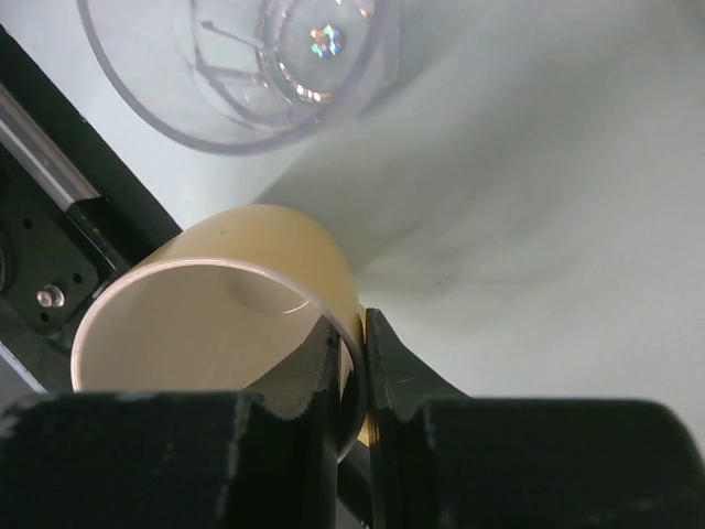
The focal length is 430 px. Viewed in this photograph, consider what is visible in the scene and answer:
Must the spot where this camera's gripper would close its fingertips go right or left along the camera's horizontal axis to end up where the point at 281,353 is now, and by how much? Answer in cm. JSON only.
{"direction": "left", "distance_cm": 3.3}

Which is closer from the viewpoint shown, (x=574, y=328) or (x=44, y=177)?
(x=574, y=328)

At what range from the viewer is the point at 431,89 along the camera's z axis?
179mm

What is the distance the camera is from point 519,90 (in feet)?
0.563

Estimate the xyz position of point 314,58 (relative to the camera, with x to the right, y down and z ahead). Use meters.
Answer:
(-0.019, -0.090, 0.186)

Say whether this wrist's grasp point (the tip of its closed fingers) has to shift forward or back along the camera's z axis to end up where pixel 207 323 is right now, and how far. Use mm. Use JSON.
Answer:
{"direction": "forward", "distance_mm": 28}

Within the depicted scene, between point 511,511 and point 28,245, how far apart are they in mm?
292

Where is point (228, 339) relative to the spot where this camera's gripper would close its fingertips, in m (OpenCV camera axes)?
(-0.054, 0.014, 0.034)

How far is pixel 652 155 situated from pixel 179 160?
0.213 m

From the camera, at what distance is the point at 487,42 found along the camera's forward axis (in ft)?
0.555

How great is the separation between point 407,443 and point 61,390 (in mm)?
310

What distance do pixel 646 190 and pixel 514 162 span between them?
52 mm

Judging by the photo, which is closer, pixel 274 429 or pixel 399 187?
pixel 274 429

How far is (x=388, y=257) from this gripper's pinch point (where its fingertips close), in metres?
0.062

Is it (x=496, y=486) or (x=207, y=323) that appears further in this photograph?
(x=207, y=323)

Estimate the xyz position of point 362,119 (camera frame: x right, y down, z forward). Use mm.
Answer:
(2, -65, 190)

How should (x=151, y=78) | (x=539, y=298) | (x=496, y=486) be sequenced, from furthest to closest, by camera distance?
1. (x=539, y=298)
2. (x=151, y=78)
3. (x=496, y=486)

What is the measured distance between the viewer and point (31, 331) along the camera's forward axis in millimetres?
267

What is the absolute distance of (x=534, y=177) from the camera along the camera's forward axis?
0.180 metres

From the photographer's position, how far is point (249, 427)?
0.134 feet

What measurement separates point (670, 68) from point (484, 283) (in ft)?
0.352

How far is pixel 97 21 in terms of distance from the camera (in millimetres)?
114

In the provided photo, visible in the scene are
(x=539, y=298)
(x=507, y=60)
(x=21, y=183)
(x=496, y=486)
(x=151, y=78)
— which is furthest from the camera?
(x=21, y=183)

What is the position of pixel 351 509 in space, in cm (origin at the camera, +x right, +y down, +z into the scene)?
(-0.3, 14.6, 25.7)

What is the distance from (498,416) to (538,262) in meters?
0.171

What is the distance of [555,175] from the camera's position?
177 mm

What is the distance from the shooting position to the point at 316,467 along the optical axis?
0.246 ft
